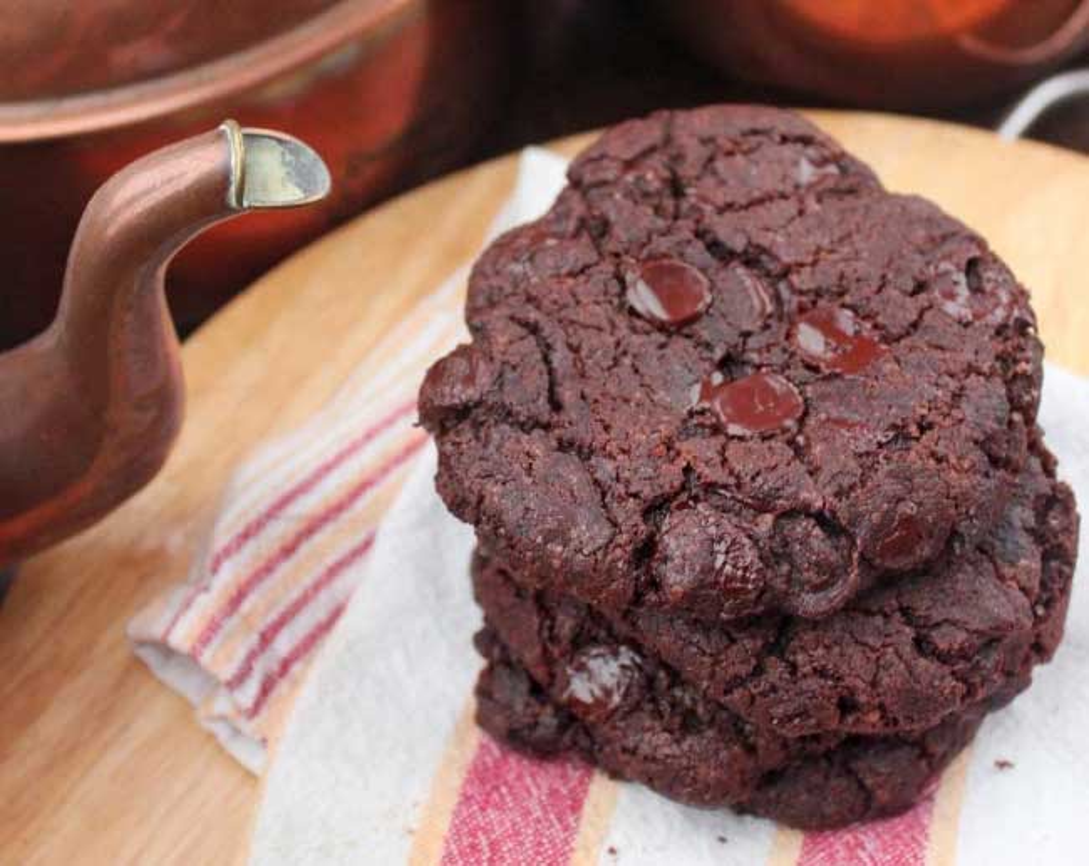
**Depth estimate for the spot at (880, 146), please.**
447 mm

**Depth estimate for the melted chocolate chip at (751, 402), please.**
328 mm

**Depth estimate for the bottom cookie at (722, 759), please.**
339 mm

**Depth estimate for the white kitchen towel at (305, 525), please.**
391 mm

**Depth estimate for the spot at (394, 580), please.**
371 mm

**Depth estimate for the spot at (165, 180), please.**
307 mm

